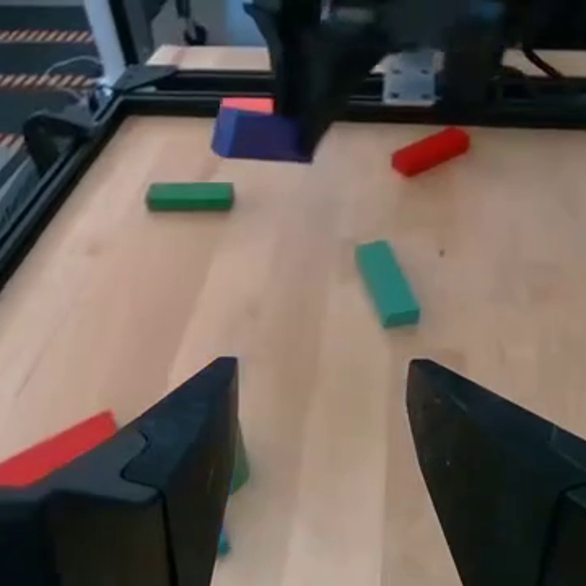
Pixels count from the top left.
you need to point at the small blue block at (x=256, y=135) - up or down in your camera picture? -> Up.
How should I move, left or right, to get my gripper in line with the small blue block at (x=256, y=135)? -> Left.
6 inches forward along the gripper axis — would that still leave it short of the small blue block at (x=256, y=135)? Write 1 for yes and 0 for no. -> 1
